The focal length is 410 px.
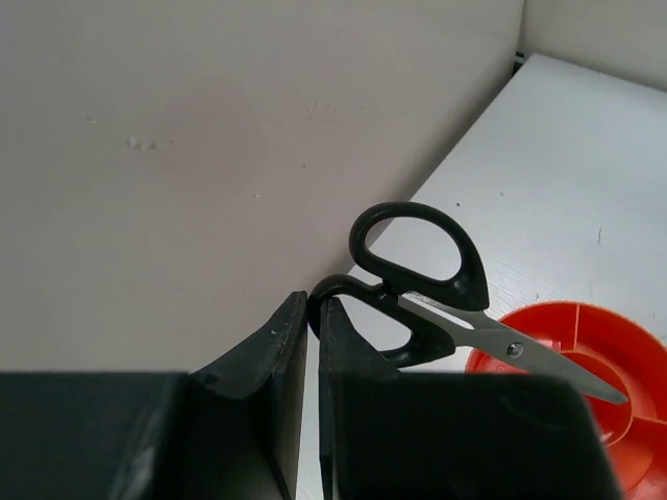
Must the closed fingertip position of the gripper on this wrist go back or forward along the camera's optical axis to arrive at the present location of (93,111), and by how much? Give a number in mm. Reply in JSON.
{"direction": "forward", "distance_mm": 68}

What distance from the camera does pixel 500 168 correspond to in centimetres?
48.5

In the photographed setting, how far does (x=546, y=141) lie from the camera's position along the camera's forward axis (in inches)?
18.89

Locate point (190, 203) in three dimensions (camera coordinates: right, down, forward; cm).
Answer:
(-10.2, -3.8, 29.7)

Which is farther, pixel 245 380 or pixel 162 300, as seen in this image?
pixel 162 300

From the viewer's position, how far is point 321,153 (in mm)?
373

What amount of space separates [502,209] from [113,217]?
1.296 feet

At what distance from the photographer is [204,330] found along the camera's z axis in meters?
0.392

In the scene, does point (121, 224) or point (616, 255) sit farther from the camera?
point (616, 255)

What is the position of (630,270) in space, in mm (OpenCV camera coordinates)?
(296, 14, 396)

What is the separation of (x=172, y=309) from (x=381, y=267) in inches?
10.08

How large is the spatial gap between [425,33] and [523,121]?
0.191 meters

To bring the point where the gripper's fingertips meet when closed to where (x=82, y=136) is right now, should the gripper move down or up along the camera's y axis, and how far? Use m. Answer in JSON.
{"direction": "up", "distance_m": 0.082}

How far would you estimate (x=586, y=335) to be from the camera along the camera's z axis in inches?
12.89

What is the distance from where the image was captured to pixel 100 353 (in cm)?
31.3

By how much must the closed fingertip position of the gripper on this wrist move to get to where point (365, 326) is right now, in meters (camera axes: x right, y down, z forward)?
(0.046, 0.061, 0.306)

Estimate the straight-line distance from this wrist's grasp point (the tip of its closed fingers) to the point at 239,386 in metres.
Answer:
0.083

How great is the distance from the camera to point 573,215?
0.435m

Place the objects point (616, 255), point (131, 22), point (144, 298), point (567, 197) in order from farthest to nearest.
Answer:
point (567, 197) > point (616, 255) > point (144, 298) > point (131, 22)

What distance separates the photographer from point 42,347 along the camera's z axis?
27.2 cm

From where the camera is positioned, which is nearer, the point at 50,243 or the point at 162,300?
the point at 50,243

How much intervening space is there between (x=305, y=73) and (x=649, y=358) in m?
0.329

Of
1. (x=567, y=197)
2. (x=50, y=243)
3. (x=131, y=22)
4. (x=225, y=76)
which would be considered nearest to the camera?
(x=131, y=22)

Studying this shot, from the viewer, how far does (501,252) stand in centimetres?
44.5

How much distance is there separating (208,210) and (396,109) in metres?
0.228

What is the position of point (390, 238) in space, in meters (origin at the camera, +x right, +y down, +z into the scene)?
(0.074, -0.022, 0.497)

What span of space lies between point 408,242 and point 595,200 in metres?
0.204
